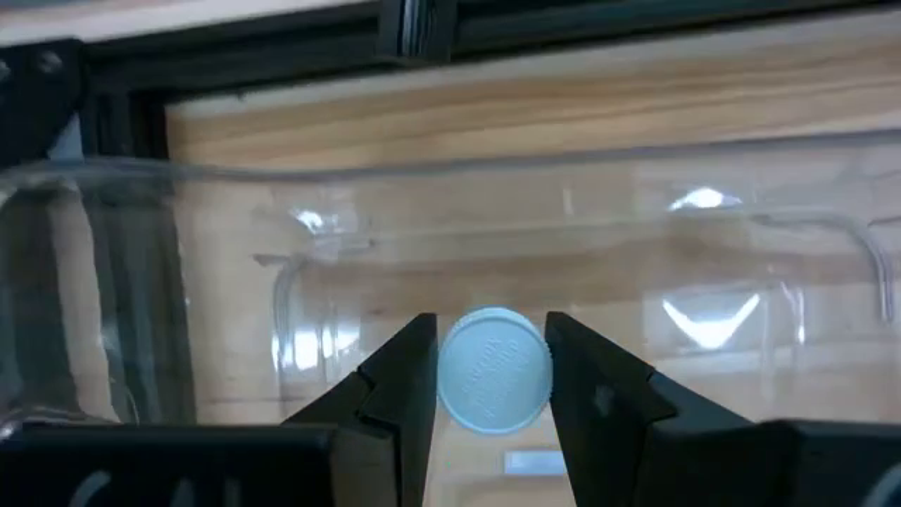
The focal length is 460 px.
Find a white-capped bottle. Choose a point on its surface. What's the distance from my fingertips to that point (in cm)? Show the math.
Where the fingertips would meet: at (495, 336), depth ≈ 11.0 cm
White-capped bottle: at (492, 369), depth ≈ 9.4 cm
Ahead = object depth - fingertip depth = 9.4 - 11.0 = -1.6 cm
Right of the fingertips ≈ -0.2 cm
Down from the fingertips ≈ 0.4 cm
Total distance = sqrt(ahead^2 + right^2 + down^2) = sqrt((-1.6)^2 + (-0.2)^2 + 0.4^2) = 1.7 cm
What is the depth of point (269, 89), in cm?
18.0
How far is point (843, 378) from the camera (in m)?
0.165
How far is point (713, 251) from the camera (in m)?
0.168
